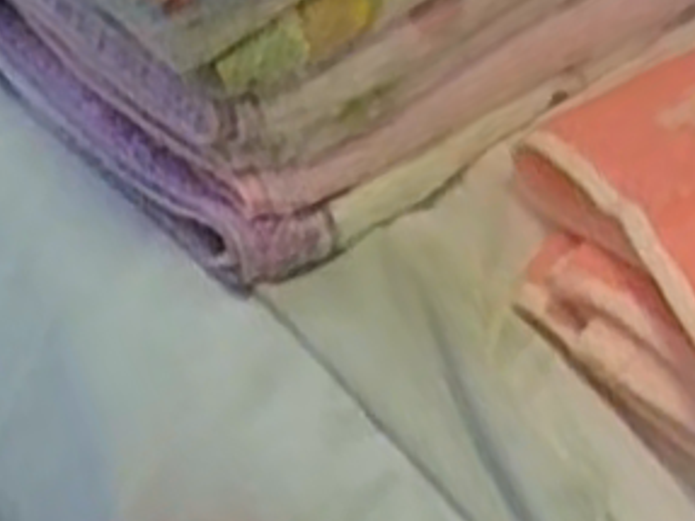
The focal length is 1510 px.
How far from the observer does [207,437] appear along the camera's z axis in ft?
1.497

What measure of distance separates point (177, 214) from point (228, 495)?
0.290ft

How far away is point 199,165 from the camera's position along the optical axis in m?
0.462

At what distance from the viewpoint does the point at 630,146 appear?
1.492ft

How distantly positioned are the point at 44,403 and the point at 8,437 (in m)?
0.021

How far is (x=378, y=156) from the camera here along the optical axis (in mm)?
468

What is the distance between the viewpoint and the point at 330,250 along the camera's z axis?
47.0 centimetres

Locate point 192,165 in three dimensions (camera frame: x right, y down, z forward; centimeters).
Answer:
(-4.6, -2.8, 46.4)

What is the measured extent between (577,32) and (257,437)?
0.173 meters

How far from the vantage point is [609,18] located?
0.511 meters

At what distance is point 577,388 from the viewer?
1.408 ft

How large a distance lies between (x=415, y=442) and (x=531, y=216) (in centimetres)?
8.5

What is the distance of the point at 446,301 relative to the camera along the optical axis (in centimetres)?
46.8

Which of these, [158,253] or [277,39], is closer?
[277,39]

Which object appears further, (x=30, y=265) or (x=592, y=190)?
(x=30, y=265)

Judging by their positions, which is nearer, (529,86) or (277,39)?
(277,39)

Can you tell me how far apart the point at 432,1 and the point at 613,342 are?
0.379 feet

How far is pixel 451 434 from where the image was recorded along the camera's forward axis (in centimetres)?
44.0

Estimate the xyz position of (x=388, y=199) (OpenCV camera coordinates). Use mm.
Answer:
(13, -19, 480)

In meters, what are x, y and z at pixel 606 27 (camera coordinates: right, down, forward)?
(0.088, -0.079, 0.512)

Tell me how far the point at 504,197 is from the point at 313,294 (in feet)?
0.226
